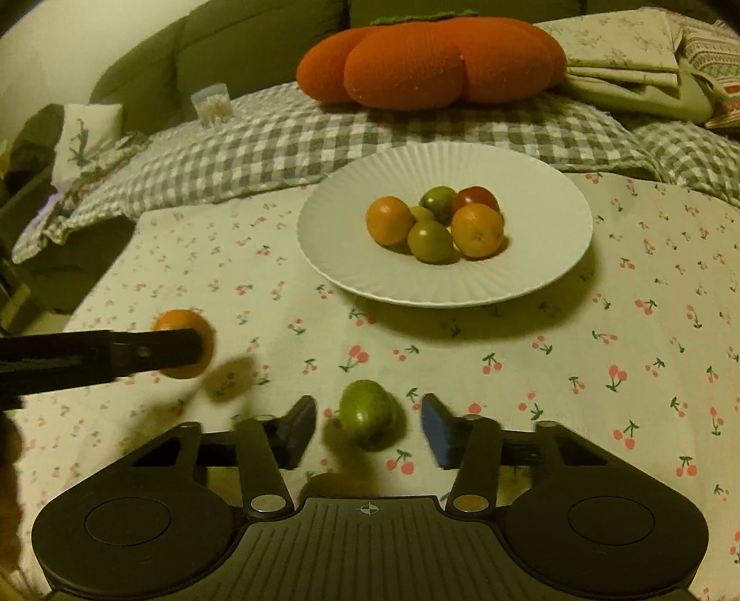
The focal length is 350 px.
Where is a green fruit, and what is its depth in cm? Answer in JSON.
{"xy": [366, 405], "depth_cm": 13.7}
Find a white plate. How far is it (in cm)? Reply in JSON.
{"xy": [548, 217], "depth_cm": 21.5}
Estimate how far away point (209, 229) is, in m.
0.35
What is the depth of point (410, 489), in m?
0.14
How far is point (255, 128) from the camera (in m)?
0.38
